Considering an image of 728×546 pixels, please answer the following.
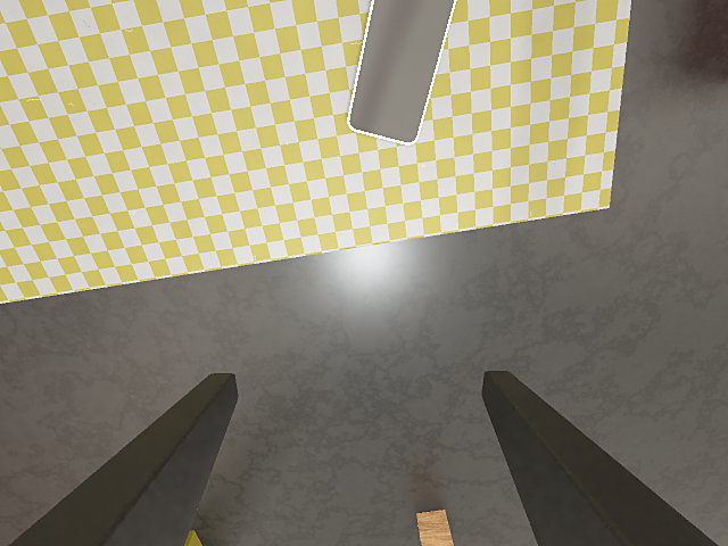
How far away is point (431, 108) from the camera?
0.35m

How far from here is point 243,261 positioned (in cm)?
40.0

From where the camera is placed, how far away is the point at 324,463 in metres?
1.80

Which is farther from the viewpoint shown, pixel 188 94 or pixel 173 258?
pixel 173 258

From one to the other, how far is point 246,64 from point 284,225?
6.23 inches

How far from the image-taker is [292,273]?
1.41m

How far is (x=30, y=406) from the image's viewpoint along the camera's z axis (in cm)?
161.3

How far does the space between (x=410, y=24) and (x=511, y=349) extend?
1523 mm

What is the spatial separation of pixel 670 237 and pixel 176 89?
5.827ft

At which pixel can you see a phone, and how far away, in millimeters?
(398, 67), 327 millimeters

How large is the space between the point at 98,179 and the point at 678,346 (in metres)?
2.17

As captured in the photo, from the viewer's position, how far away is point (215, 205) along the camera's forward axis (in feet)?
1.24

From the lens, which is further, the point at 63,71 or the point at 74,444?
the point at 74,444

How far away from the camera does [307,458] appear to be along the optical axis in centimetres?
178.5

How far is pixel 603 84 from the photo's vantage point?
0.34 m

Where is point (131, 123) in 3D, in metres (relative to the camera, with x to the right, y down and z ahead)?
(-0.231, -0.149, 0.345)

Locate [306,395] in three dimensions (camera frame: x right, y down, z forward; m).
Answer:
(-0.271, 0.577, 1.636)

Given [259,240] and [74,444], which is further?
[74,444]
